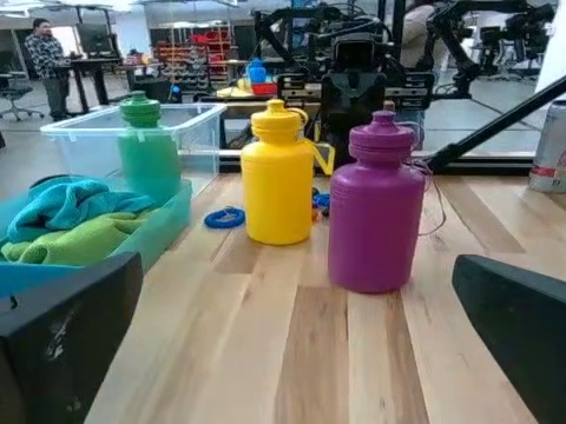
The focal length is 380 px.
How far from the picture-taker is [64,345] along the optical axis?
6.8cm

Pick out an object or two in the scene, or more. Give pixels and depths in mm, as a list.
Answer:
- lime-green cloth (71, 240): 389 mm

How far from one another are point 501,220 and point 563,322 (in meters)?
0.57

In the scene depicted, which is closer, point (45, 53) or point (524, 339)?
point (524, 339)

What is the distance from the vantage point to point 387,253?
1.262 feet

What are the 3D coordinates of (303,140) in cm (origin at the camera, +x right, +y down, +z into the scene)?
(2.5, -8.9, 48.0)

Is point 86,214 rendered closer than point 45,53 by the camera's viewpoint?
Yes

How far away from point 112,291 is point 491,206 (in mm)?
650

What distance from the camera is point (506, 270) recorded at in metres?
0.09

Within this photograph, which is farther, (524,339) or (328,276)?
(328,276)

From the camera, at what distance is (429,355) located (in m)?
0.33

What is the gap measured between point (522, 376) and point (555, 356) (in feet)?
0.04

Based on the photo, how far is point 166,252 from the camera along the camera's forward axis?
19.45 inches

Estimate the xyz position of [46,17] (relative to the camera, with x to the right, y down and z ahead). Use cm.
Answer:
(-235.3, -194.4, 360.8)

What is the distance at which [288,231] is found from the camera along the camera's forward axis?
49.7cm

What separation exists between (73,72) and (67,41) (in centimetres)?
34.2

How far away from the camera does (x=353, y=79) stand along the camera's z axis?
53.2cm

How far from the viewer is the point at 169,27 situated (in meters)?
3.39
